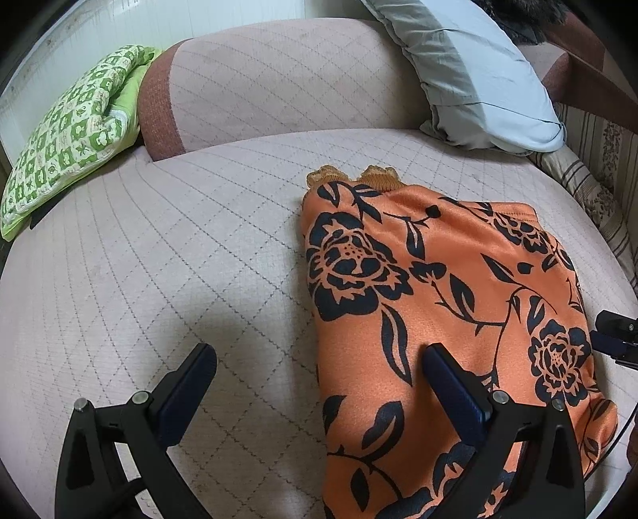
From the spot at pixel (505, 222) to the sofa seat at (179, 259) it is 29.0 cm.
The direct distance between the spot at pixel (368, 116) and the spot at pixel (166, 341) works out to 42.7 cm.
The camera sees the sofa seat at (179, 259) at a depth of 19.7 cm.
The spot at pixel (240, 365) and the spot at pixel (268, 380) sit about 2.2 cm from each other.
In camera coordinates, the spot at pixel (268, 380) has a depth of 14.3 cm.
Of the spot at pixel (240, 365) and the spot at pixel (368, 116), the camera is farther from the spot at pixel (368, 116).
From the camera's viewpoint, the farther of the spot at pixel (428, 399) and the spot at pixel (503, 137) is the spot at pixel (503, 137).
